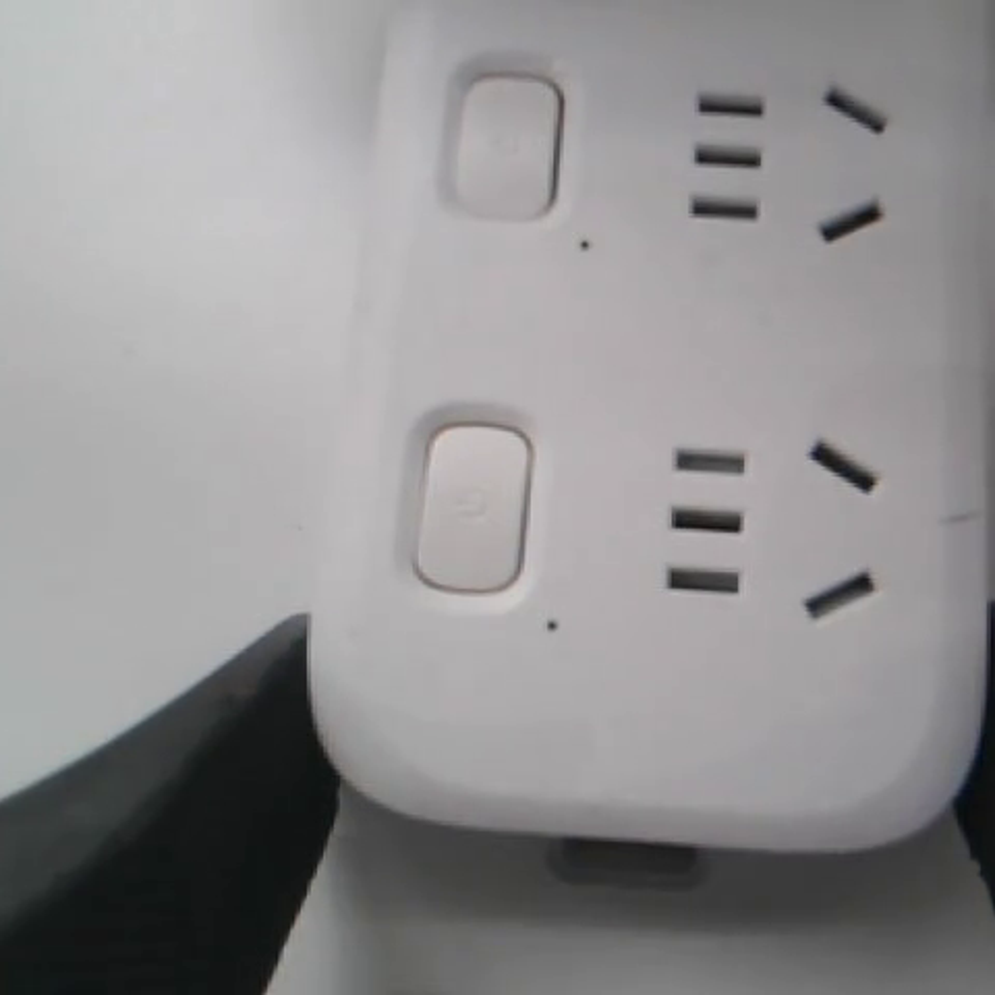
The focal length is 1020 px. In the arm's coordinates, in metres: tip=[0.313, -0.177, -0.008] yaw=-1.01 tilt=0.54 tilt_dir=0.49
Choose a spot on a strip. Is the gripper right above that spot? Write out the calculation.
Strip: at (660, 707)
Where the gripper would land: (648, 723)
Error right in the image ≈ 0.000 m
Error up in the image ≈ 0.004 m
Image right, in the arm's axes = (cos(yaw), sin(yaw)) = (cos(-1.01), sin(-1.01)) = (0.532, -0.847)
Image up, in the arm's axes = (-sin(yaw), cos(yaw)) = (0.847, 0.532)
Move = error right · image right + error up · image up = 0.000 · (0.532, -0.847) + 0.004 · (0.847, 0.532) = (0.003, 0.002) m
New position = tip + move = (0.313, -0.177) + (0.003, 0.002) = (0.316, -0.175) m
Distance to move = √(0.003² + 0.002²) = 0.004 m
Lined up (within 0.02 m)? 0.004 < 0.02, so yes
